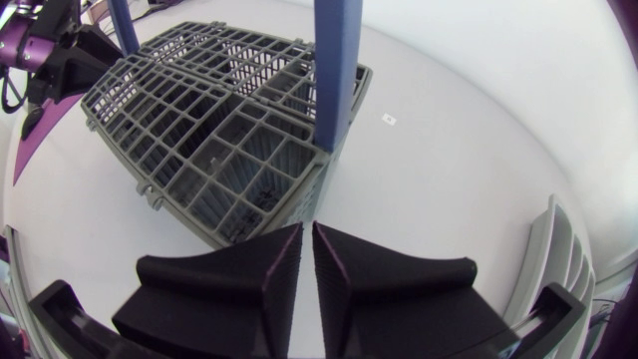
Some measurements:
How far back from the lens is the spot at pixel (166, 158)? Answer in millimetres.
around 103 mm

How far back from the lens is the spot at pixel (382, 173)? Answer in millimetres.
around 246 mm

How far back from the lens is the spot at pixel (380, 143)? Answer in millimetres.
around 268 mm

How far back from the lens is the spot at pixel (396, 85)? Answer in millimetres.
around 336 mm

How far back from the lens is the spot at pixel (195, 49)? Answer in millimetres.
around 151 mm

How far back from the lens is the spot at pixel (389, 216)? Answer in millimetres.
around 220 mm

